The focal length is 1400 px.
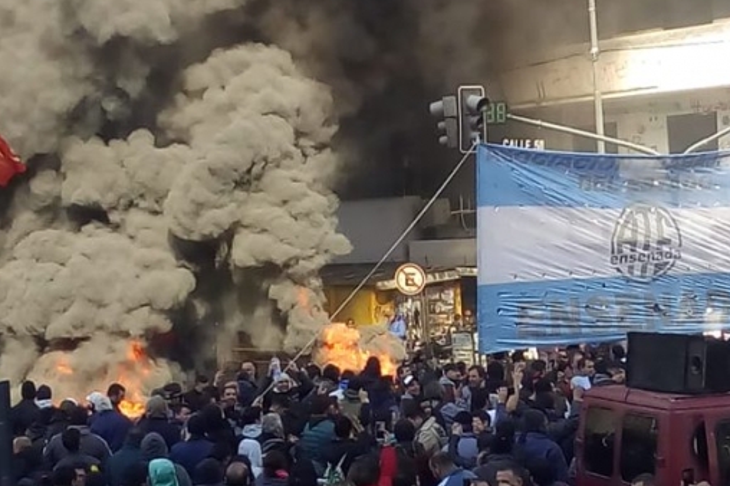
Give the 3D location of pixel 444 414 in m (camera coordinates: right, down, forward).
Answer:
(0.68, 1.48, 11.97)

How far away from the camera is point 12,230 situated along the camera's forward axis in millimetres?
26473

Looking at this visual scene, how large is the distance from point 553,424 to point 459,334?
1169cm

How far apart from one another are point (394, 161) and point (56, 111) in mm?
7927

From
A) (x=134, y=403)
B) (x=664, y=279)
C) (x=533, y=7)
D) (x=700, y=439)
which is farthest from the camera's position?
(x=533, y=7)

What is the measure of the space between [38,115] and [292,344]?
20.1 ft

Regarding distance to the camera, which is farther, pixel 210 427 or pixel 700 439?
pixel 210 427

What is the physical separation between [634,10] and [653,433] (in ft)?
82.9

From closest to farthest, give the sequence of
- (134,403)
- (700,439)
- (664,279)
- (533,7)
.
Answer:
(700,439) < (664,279) < (134,403) < (533,7)

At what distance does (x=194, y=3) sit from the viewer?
994 inches

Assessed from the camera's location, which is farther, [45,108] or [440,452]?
[45,108]

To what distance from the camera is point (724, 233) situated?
9.75 meters

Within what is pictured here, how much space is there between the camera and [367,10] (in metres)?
26.5

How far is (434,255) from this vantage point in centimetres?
2798

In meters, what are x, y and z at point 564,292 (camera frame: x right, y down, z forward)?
(1.35, 0.33, 9.42)

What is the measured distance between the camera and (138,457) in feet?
30.2

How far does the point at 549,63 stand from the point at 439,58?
4.19 m

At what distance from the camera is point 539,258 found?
9.47 metres

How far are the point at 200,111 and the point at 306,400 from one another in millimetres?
13255

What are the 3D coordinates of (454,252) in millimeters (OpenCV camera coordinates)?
(1789, 185, 27857)

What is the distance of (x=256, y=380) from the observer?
18168 mm

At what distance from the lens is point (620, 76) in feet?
98.7

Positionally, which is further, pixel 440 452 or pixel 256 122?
pixel 256 122
